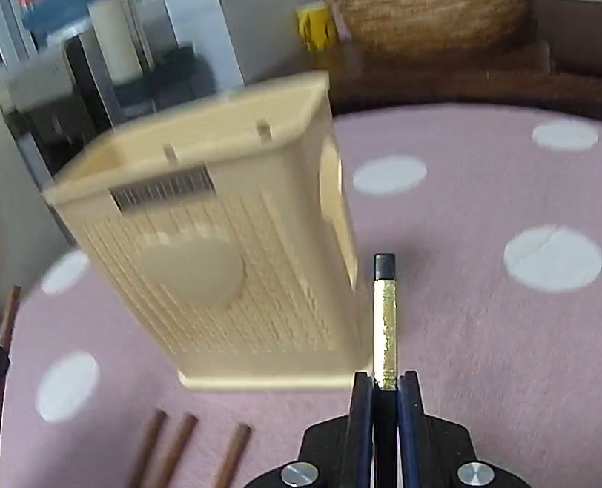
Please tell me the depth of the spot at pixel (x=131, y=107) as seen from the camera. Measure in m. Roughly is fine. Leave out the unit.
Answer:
0.83
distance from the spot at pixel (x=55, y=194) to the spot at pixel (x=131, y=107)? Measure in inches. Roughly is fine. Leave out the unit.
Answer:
28
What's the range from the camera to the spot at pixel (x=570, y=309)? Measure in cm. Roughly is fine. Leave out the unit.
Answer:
24
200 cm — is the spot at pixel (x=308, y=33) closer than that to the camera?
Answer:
yes
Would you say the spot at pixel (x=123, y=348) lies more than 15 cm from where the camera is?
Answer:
yes
